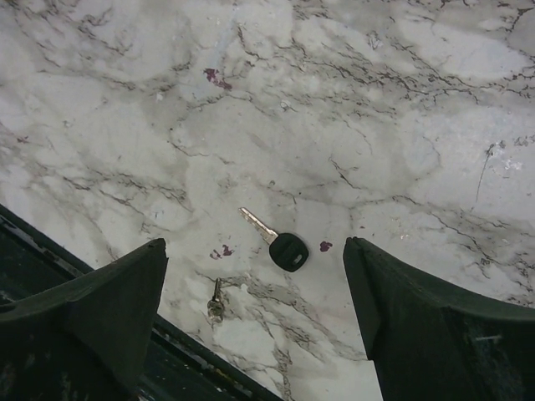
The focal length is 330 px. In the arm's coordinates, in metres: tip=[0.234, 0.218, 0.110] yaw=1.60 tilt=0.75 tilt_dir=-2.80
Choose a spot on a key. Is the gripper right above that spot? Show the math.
Key: pixel (216, 308)
Going straight down, the gripper lands at: (299, 208)
Offset right in the image ≈ -0.073 m
Offset up in the image ≈ -0.089 m
Image right, in the arm's axes = (cos(yaw), sin(yaw)) = (cos(1.60), sin(1.60)) = (-0.029, 1.000)
Image up, in the arm's axes = (-sin(yaw), cos(yaw)) = (-1.000, -0.029)
Move = offset right · image right + offset up · image up = -0.073 · (-0.029, 1.000) + (-0.089) · (-1.000, -0.029) = (0.091, -0.070) m
Goal = tip + move = (0.234, 0.218) + (0.091, -0.070) = (0.325, 0.148) m
Distance to move = √(0.091² + (-0.070)²) = 0.115 m
Lined up (within 0.02 m)? 0.115 ≥ 0.02, so no
